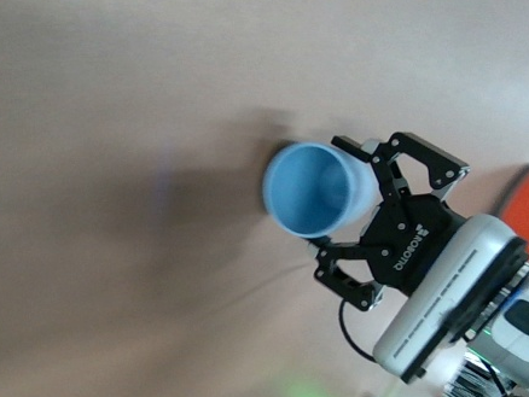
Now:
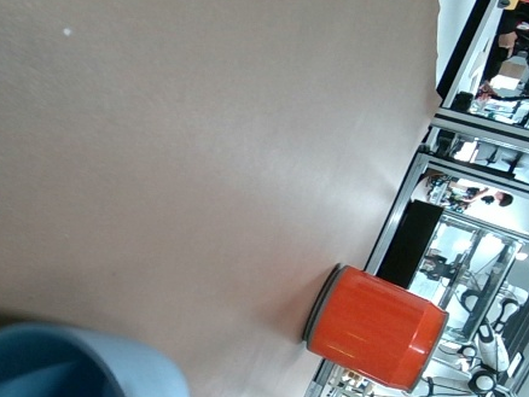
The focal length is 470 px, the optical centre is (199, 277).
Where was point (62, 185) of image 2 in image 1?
[311, 57]
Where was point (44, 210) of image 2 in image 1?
[302, 69]
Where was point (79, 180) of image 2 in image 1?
[318, 55]
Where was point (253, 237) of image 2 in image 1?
[423, 111]
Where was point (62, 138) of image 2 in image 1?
[313, 34]
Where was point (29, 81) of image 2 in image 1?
[304, 8]
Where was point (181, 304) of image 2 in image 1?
hidden
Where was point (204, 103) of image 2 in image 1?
[385, 11]
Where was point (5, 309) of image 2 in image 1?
[283, 117]
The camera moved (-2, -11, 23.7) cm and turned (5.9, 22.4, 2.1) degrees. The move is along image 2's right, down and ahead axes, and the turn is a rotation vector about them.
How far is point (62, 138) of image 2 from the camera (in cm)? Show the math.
In image 1: (313, 34)
Lens distortion: small
Without the rotation = (313, 34) rotated by (-5.9, -22.4, -2.1) degrees = (118, 95)
Parallax in x = 118 - 62 = 56 px
Pixels from centre = 118 - 199 = -81 px
Depth = (focal length × move right - pixels from centre × move ahead) / parallax = (470 × (-2) - (-81) × 23.7) / 56 = (-940 - (-1919.7)) / 56 = 979.7 / 56 = 17.5 cm
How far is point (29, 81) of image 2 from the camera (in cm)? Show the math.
In image 1: (304, 8)
Lens distortion: small
Without the rotation = (304, 8) rotated by (-5.9, -22.4, -2.1) degrees = (108, 70)
Parallax in x = 108 - 29 = 79 px
Pixels from centre = 108 - 199 = -91 px
Depth = (focal length × move right - pixels from centre × move ahead) / parallax = (470 × (-2) - (-91) × 23.7) / 79 = (-940 - (-2156.7)) / 79 = 1216.7 / 79 = 15.4 cm
